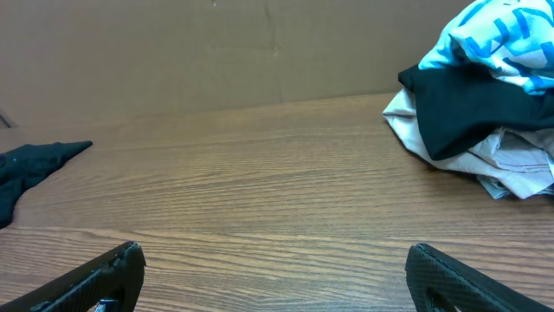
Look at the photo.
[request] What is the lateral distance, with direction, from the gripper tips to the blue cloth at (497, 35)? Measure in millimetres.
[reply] Right by 223 mm
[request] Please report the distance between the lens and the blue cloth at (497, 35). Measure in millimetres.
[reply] 280 mm
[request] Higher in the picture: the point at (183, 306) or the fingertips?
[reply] The fingertips
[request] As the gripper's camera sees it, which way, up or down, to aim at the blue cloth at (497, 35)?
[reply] Up
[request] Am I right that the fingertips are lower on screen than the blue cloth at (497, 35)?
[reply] Yes
